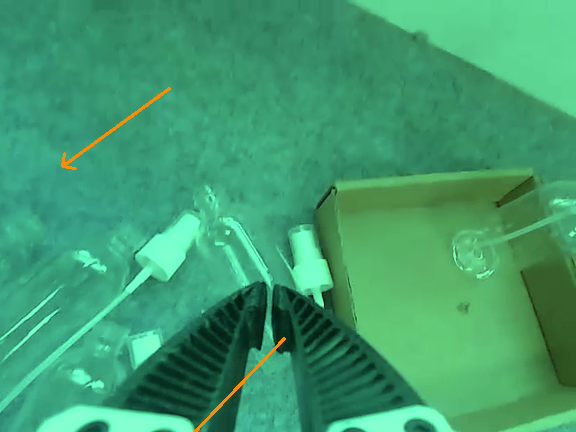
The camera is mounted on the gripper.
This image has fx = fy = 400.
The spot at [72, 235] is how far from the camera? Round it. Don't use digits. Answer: twenty-four centimetres
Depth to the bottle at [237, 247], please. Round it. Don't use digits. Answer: twenty-six centimetres
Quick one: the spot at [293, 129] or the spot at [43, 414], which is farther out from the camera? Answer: the spot at [293, 129]
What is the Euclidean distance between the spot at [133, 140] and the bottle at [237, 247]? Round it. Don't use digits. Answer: ten centimetres
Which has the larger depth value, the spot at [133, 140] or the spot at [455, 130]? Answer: the spot at [455, 130]
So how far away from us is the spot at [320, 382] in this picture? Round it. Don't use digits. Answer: nine centimetres
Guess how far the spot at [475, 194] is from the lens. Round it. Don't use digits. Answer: thirty centimetres
